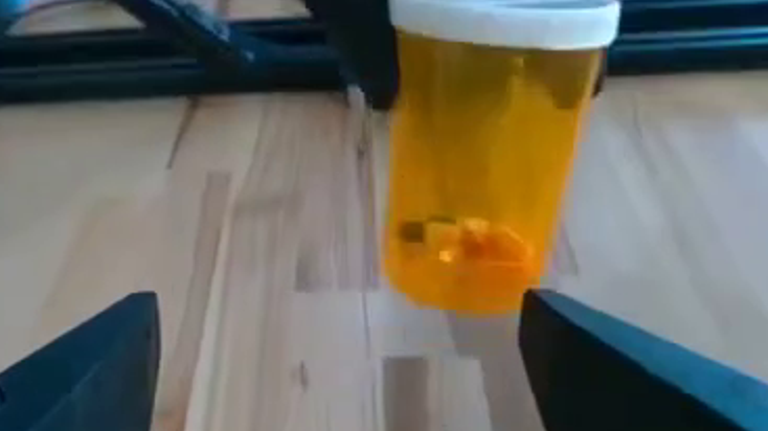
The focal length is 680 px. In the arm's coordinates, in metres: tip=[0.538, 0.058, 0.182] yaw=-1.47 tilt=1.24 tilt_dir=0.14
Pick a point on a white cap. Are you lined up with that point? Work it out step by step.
White cap: at (473, 11)
Spot straight below the gripper: below the image
Gap right in the image ~ 0.026 m
Gap up in the image ~ 0.044 m
Image right, in the arm's axes = (cos(yaw), sin(yaw)) = (cos(-1.47), sin(-1.47)) = (0.101, -0.995)
Image up, in the arm's axes = (-sin(yaw), cos(yaw)) = (0.995, 0.101)
Move = gap right * image right + gap up * image up = 0.026 * (0.101, -0.995) + 0.044 * (0.995, 0.101) = (0.046, -0.021) m
New position = tip + move = (0.538, 0.058) + (0.046, -0.021) = (0.584, 0.037) m
Length of the move = sqrt(0.046**2 + (-0.021)**2) = 0.051 m
Lined up (within 0.02 m)? 0.051 >= 0.02, so no
